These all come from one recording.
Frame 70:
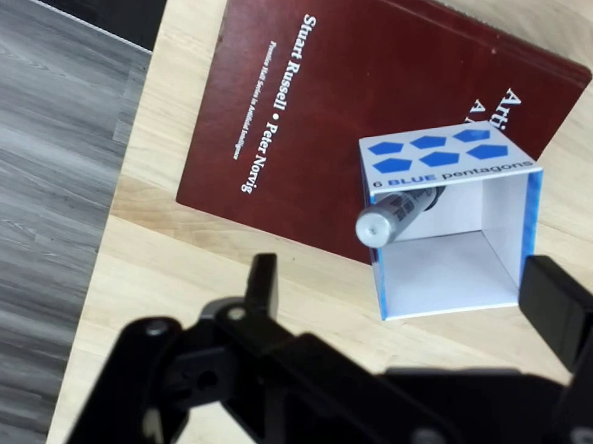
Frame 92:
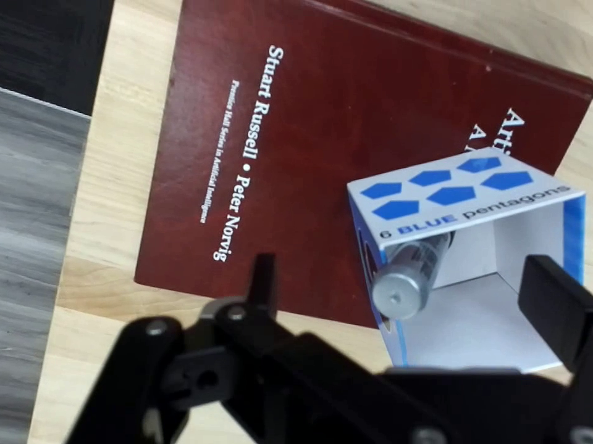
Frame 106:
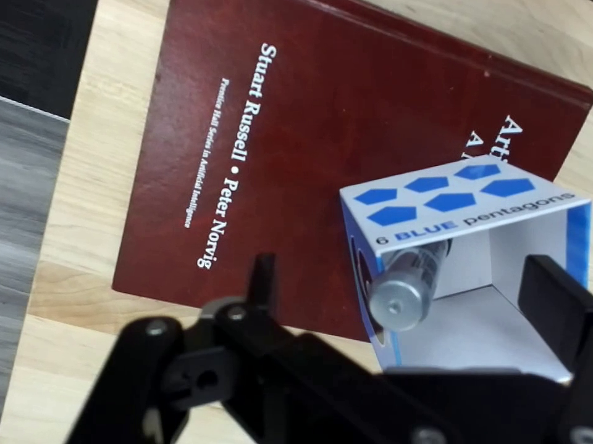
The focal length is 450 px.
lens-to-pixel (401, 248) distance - 179 millimetres.
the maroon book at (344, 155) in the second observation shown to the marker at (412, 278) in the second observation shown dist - 127 millimetres.
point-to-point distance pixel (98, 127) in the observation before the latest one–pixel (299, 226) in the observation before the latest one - 141 millimetres.
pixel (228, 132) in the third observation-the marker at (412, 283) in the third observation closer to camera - The marker at (412, 283) in the third observation.
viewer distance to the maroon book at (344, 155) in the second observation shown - 269 millimetres.
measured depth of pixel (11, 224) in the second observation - 1212 millimetres.
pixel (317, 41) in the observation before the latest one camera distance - 246 millimetres.
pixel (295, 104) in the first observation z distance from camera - 314 millimetres.
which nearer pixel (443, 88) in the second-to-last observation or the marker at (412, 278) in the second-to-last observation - The marker at (412, 278) in the second-to-last observation.
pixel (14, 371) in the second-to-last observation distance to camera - 1371 millimetres.
